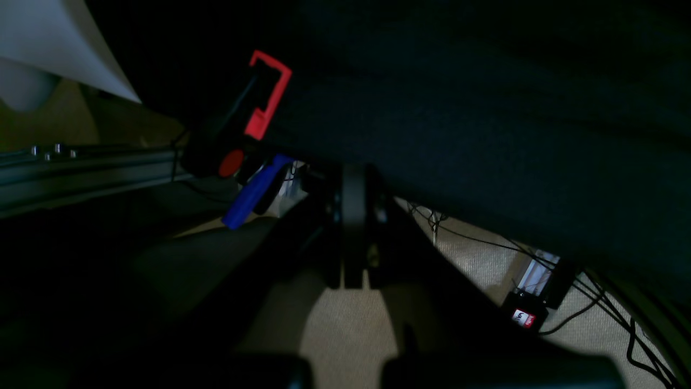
the surface at (493, 116) distance from viewpoint - 168 mm
the surface at (343, 148) distance from viewpoint - 203 mm
the surface at (237, 158) distance from viewpoint - 200 mm
the surface at (551, 176) distance from viewpoint - 165 mm
the surface at (100, 56) distance from viewpoint - 262 mm
the surface at (522, 191) distance from viewpoint - 172 mm
estimated depth of the surface at (447, 91) - 173 mm
